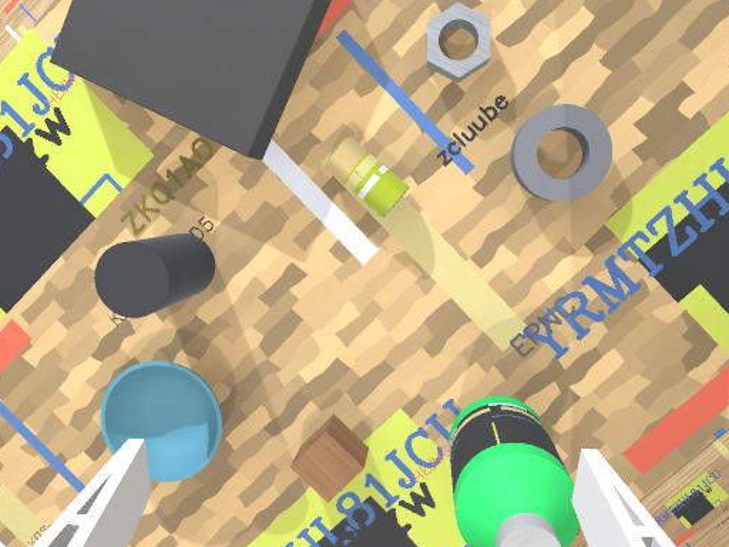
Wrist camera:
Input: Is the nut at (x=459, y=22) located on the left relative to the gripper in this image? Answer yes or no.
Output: no
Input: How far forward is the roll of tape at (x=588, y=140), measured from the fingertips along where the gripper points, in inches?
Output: Close to 10.7 in.
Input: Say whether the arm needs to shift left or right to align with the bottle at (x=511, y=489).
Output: That's right.
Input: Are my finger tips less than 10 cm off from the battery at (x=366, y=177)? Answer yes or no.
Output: no
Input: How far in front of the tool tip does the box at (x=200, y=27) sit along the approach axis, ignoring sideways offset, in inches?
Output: Around 11.5 in forward.
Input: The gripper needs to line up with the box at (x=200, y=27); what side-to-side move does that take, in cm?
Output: 10.2 cm left, roughly.
